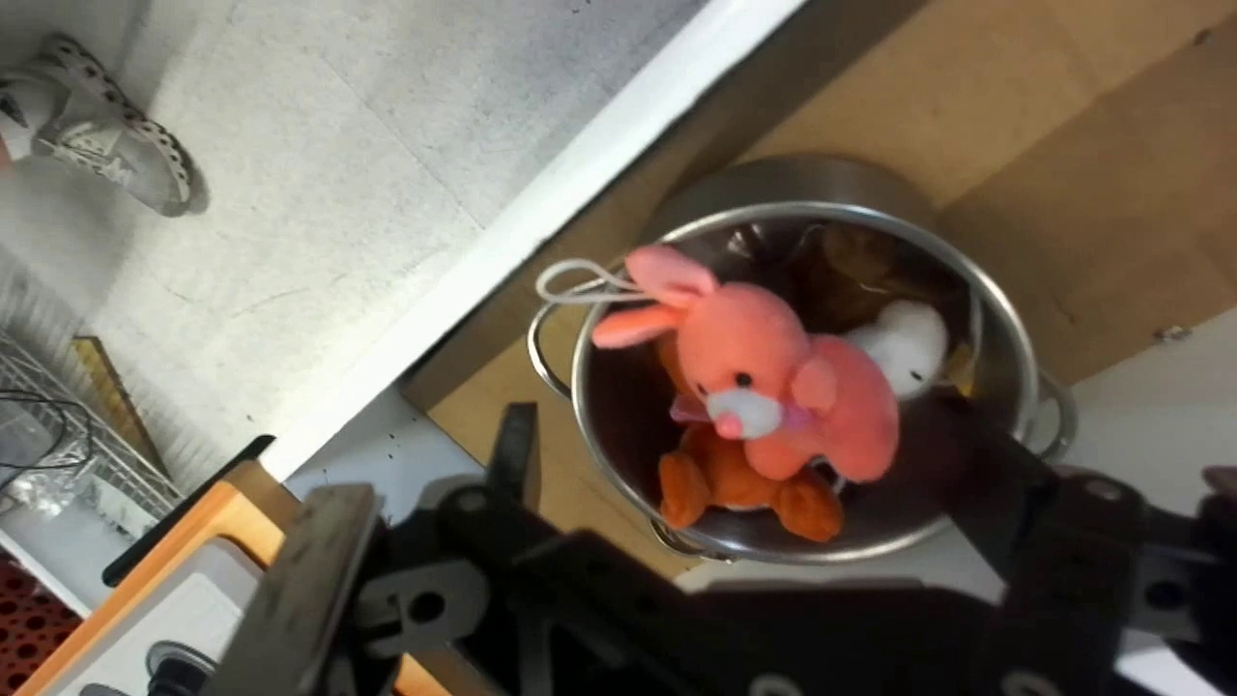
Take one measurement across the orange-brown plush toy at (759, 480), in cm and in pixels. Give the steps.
True size ≈ 5.3 cm
Edge pixels: (659, 472), (830, 487)
Size in the image = sqrt((830 - 659)^2 + (487 - 472)^2) = 172 px
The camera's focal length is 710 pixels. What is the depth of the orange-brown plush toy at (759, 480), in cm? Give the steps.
Distance = focal length * true size / size in the image = 710 * 5.3 / 172 = 21.9 cm
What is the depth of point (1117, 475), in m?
0.19
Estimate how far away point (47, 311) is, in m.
1.16
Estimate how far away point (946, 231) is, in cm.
21.8
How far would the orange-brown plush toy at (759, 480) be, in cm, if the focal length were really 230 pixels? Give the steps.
Distance = focal length * true size / size in the image = 230 * 5.3 / 172 = 7.1 cm
